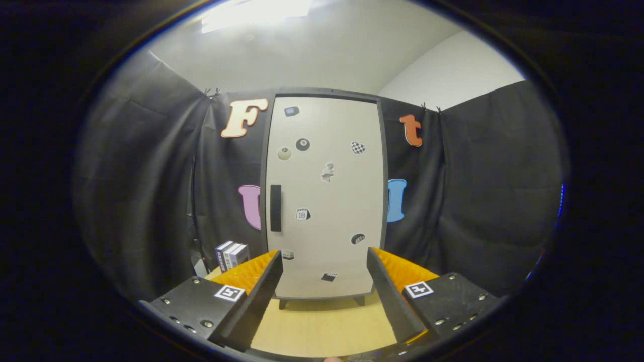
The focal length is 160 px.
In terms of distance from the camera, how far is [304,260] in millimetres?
434

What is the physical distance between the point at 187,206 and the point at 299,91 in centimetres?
90.5

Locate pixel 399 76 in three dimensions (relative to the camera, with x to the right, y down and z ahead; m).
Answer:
(0.953, -1.653, 1.503)

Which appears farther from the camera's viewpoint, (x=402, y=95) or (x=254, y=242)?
(x=402, y=95)

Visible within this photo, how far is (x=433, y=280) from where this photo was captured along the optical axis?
0.069 m

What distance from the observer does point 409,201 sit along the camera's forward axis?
3.026 ft

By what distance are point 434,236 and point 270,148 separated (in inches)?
46.59

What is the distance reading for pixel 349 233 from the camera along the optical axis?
17.47 inches

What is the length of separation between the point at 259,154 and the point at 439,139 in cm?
120.3

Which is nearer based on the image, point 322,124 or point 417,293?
point 417,293

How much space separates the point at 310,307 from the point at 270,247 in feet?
1.299

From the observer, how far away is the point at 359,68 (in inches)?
62.84

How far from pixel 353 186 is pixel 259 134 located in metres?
0.661

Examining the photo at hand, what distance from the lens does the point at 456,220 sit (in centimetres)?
81.1

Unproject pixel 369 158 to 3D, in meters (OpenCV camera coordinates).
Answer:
(0.121, -0.096, 0.450)

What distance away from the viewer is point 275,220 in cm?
40.7

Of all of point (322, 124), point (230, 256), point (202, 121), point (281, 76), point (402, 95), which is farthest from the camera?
point (281, 76)

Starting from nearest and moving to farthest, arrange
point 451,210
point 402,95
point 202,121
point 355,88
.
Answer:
point 202,121
point 451,210
point 402,95
point 355,88

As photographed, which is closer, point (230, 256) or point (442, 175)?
point (230, 256)

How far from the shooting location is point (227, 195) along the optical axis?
0.796 metres

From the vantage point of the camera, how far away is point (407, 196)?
3.020 feet

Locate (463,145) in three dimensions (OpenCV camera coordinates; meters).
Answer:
(0.917, -0.328, 0.786)

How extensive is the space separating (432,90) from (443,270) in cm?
176.7
